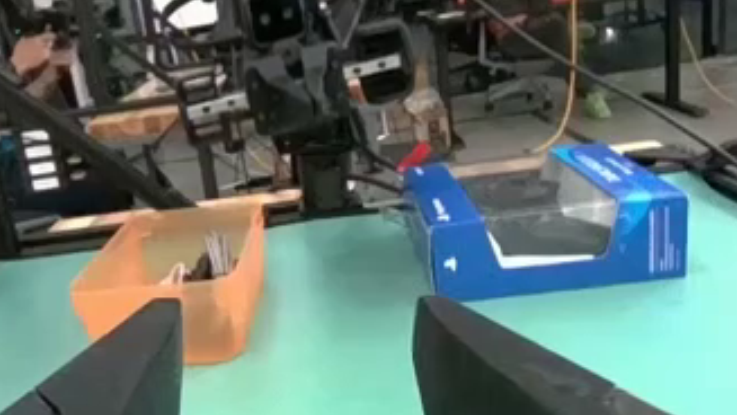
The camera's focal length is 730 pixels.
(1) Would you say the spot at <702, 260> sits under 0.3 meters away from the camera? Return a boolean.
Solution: false
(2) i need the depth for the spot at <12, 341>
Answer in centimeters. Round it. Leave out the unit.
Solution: 58
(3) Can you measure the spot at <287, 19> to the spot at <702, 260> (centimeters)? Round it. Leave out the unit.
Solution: 36
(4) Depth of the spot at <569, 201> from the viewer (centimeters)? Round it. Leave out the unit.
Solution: 58
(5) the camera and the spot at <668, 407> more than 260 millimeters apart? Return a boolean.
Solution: true
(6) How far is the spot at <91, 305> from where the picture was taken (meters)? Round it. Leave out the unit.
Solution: 0.49
